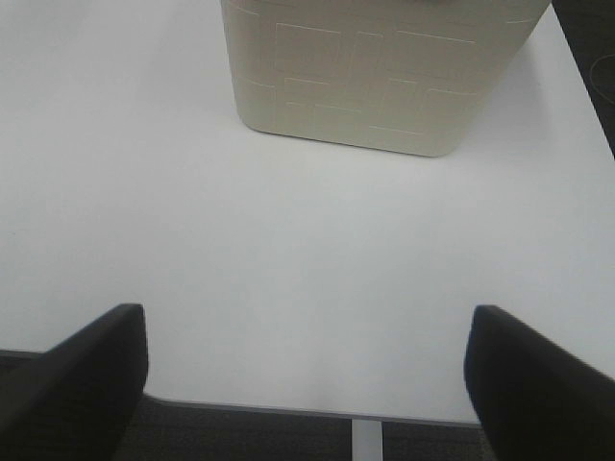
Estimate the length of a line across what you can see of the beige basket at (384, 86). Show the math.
Actual size ≈ 21.3 cm
Opposite edges: (232, 78), (499, 78)
Size in the image = 499 - 232 = 267 px
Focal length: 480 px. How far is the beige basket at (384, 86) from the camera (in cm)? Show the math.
Distance = focal length × actual size / size in the image = 480 × 21.3 / 267 = 38.3 cm
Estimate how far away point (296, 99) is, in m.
0.411
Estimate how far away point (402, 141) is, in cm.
44.3
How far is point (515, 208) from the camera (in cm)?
43.9
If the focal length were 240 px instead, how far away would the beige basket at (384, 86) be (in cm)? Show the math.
Distance = focal length × actual size / size in the image = 240 × 21.3 / 267 = 19.1 cm
